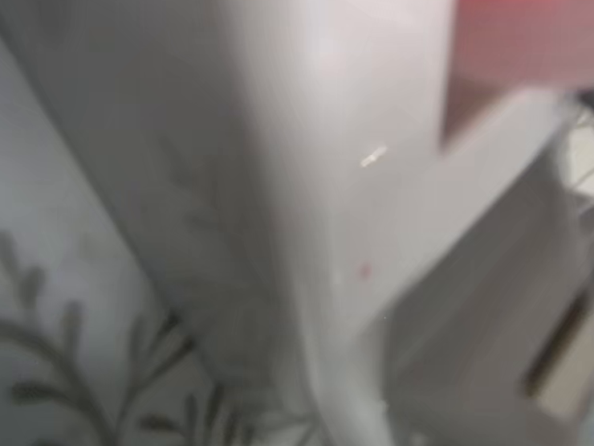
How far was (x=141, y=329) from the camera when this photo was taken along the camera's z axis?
6.8 cm

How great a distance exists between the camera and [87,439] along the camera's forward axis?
68mm

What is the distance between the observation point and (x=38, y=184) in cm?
5.9

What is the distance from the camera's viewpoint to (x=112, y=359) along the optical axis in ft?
0.221

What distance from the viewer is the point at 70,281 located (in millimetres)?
63

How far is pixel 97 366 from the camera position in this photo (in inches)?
2.62
